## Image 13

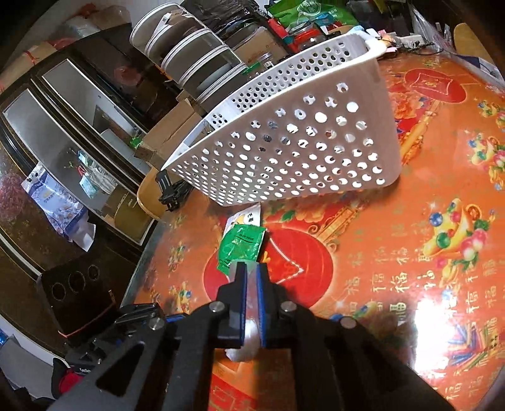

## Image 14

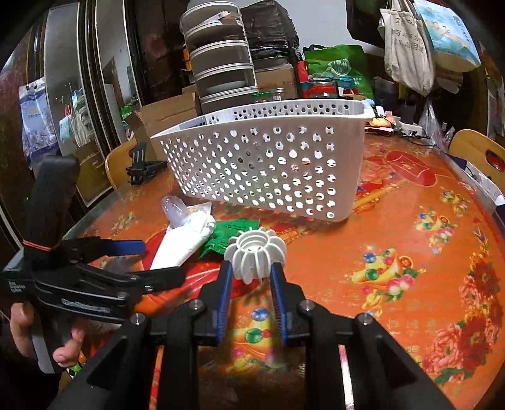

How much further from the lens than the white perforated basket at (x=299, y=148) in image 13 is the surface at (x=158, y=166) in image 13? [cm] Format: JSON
{"value_cm": 42.4}

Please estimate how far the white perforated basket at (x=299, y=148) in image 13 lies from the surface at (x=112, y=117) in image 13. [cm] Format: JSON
{"value_cm": 286.4}

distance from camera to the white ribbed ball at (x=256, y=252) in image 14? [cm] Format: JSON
{"value_cm": 12.2}

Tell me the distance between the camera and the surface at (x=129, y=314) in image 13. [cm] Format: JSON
{"value_cm": 16.7}

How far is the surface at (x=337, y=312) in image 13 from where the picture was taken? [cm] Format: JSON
{"value_cm": 12.7}

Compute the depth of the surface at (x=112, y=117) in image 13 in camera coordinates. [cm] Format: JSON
{"value_cm": 185.5}

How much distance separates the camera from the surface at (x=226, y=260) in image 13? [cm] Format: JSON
{"value_cm": 22.1}

